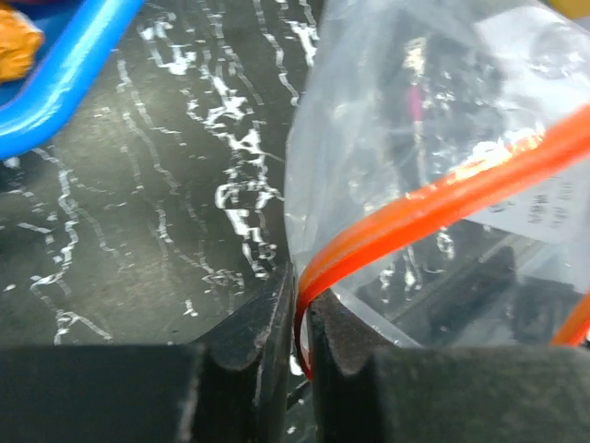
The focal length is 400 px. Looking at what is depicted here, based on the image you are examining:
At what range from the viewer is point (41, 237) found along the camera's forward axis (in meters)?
0.271

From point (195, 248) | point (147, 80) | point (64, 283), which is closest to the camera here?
point (64, 283)

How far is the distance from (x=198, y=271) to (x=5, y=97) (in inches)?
6.93

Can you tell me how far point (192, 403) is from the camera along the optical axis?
0.032 meters

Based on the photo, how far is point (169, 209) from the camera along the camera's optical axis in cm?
31.6

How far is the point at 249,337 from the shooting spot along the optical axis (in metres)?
0.081

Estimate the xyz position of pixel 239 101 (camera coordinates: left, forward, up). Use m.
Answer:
(0.047, 0.342, 0.102)

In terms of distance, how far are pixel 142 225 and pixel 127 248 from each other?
20mm

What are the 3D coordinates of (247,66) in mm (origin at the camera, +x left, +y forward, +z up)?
(40, 344, 133)

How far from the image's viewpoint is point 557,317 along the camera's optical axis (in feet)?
1.397

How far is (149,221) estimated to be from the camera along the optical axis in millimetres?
308

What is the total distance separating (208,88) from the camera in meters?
0.327

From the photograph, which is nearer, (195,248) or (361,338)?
(361,338)

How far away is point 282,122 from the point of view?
36.7 cm

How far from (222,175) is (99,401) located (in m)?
0.315

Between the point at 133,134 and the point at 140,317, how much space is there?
140mm

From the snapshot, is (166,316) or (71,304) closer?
(71,304)

